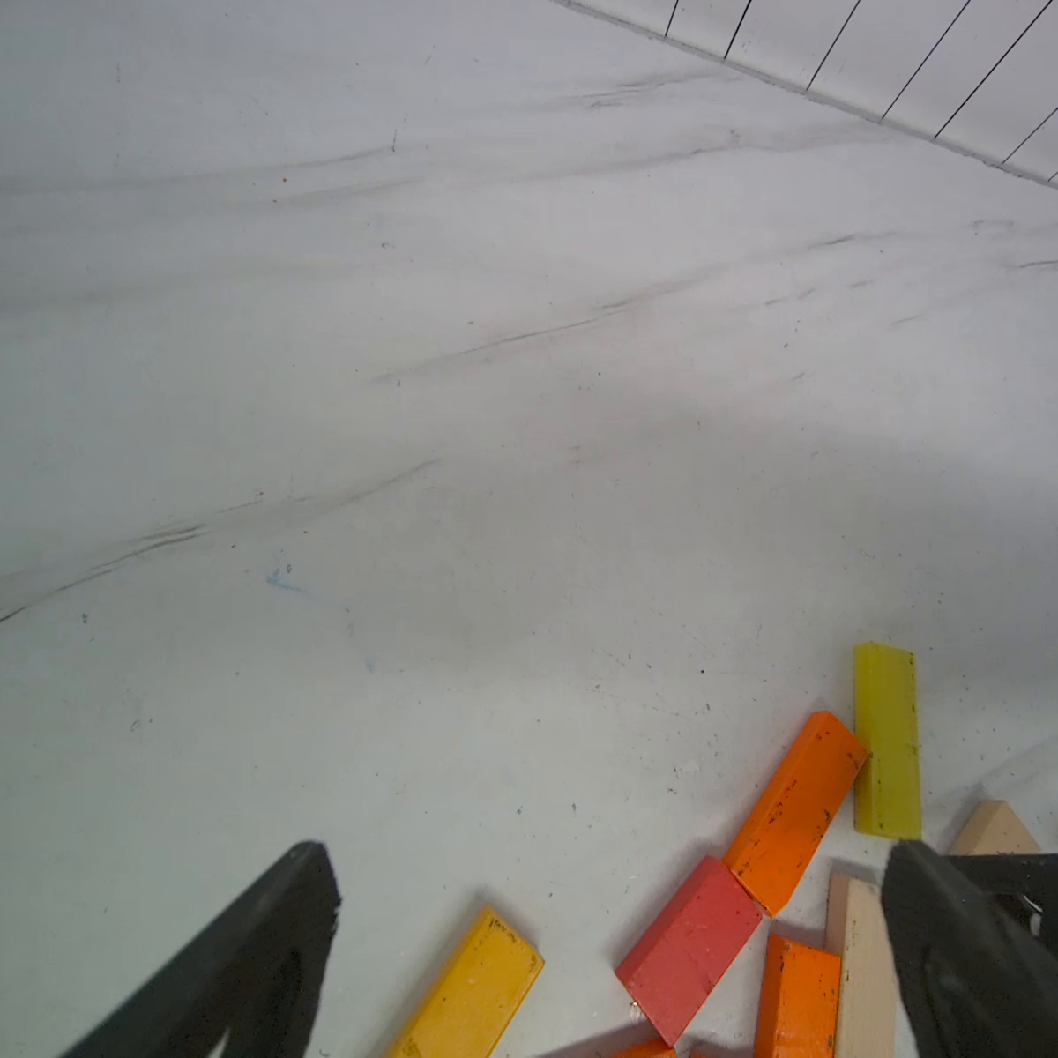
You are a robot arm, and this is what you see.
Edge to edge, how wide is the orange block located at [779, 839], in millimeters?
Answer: 33
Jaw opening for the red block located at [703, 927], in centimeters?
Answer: 3.4
